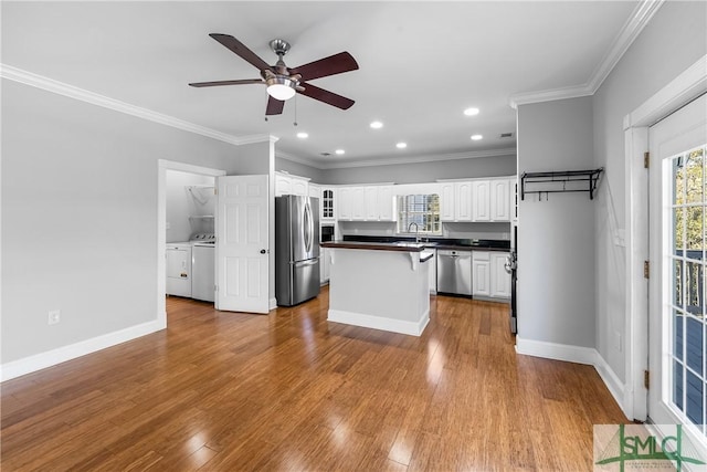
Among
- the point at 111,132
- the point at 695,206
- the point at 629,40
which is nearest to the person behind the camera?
the point at 695,206

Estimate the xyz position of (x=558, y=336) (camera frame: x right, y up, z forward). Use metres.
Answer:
(2.04, -1.00, 3.05)

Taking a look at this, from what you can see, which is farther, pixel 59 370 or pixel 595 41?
pixel 59 370

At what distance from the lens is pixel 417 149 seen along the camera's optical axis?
19.0 ft

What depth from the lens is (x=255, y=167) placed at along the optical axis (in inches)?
192

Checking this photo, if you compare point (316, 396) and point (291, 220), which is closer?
point (316, 396)

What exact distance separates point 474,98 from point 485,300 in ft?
11.1

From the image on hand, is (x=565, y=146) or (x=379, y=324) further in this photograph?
(x=379, y=324)

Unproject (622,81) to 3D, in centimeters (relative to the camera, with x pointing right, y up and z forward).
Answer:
(200, 115, 227)

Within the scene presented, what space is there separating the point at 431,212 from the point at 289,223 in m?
3.03

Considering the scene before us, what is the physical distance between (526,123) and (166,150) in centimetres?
429

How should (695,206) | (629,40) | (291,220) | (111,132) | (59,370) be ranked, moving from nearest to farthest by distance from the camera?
(695,206), (629,40), (59,370), (111,132), (291,220)

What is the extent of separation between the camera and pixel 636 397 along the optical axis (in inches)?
82.0

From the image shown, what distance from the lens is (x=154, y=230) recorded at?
386 cm

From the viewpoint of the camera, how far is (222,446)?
1.86 m

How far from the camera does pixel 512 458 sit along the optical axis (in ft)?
5.76

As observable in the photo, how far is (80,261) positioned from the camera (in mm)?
3168

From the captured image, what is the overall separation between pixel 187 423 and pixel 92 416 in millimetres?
737

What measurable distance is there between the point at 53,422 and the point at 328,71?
3056 millimetres

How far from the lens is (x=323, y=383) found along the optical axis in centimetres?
260

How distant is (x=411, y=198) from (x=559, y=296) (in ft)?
12.7

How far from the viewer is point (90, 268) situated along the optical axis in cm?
325

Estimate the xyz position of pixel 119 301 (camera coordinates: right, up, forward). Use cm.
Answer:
(-268, -75, 351)
